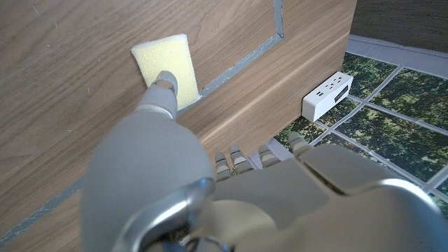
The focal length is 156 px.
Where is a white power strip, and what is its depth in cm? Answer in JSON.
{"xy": [327, 94], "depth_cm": 43.5}
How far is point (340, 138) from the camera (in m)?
0.43
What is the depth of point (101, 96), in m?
0.22
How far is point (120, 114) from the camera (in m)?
0.25
